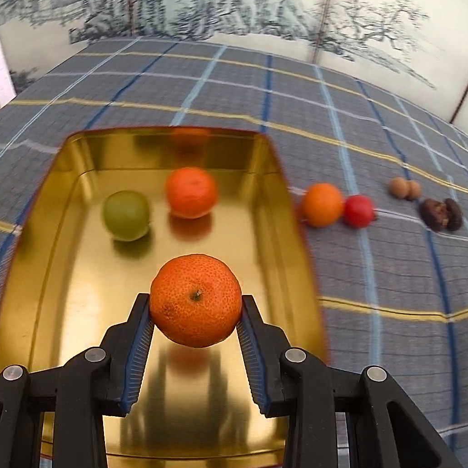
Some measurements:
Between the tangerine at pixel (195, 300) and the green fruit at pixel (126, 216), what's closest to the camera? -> The tangerine
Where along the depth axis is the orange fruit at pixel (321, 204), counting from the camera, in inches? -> 8.3 inches
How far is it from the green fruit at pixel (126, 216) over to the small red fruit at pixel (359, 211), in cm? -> 19.6 centimetres
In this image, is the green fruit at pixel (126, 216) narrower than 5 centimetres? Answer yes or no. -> Yes
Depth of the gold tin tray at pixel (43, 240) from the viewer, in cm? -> 18.5 centimetres
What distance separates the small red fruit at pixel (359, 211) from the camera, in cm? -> 21.8 centimetres
